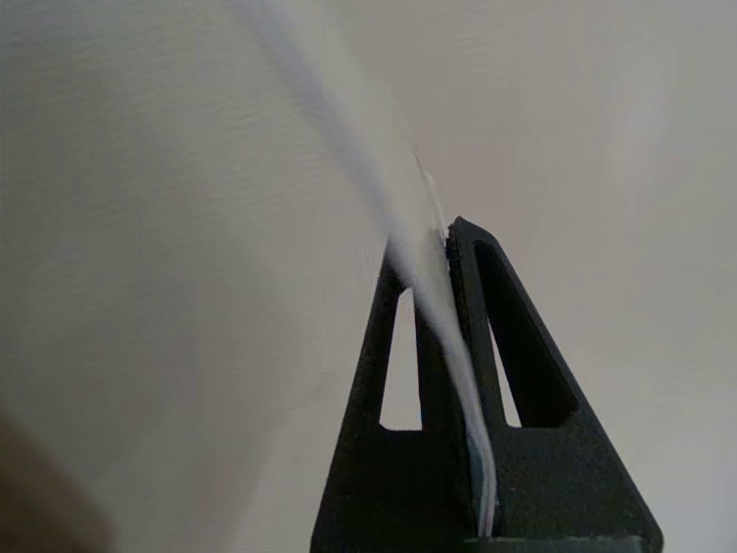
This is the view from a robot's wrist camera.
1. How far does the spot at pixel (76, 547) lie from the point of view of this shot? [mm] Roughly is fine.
177
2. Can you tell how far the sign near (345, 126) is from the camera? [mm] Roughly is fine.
204
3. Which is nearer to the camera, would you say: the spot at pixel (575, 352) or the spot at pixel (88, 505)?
spot at pixel (88, 505)
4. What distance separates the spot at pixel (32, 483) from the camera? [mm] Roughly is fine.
164
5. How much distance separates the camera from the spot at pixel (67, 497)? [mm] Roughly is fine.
172
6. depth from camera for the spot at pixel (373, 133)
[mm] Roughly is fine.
214
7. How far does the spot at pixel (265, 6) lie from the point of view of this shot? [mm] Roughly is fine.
173
